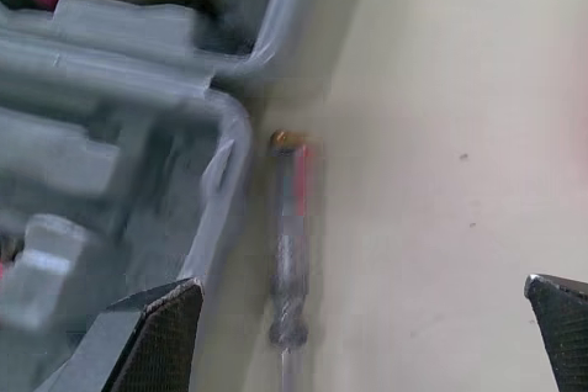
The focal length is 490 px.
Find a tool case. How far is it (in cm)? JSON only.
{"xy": [91, 151], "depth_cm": 14.5}
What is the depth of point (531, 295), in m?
0.103
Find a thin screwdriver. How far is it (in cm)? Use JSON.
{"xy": [289, 332], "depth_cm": 16.4}
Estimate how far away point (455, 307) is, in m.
0.159
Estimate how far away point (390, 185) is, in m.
0.170
